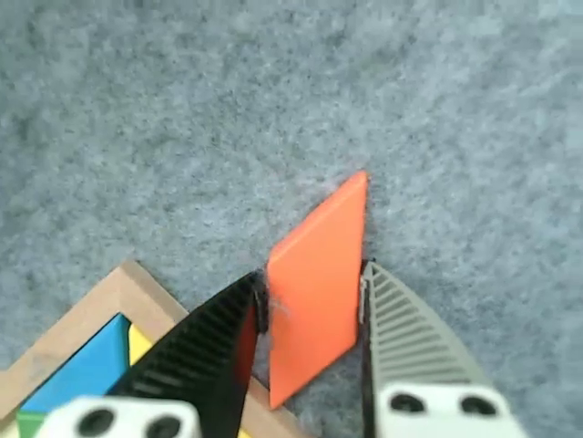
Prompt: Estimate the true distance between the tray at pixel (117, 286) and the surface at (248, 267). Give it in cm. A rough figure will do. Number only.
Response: 4

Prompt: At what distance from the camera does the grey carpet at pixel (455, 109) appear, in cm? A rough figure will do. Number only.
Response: 11

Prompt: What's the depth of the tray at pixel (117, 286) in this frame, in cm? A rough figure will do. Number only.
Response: 12

